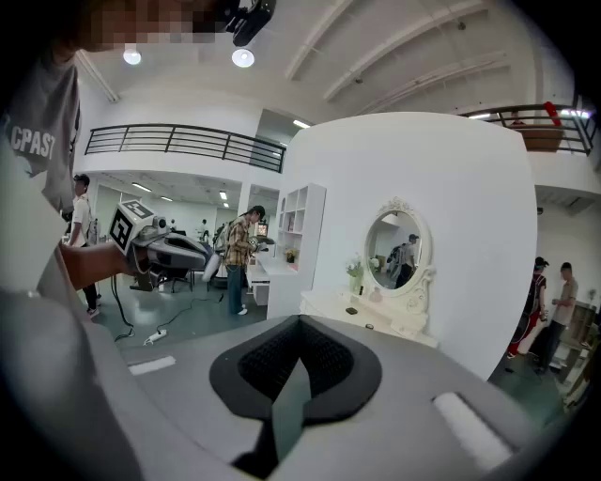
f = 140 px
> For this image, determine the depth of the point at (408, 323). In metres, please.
~0.676 metres
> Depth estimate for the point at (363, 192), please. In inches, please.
~48.5 inches
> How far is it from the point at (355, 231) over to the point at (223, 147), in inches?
~163.4 inches
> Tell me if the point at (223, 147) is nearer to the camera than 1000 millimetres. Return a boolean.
False
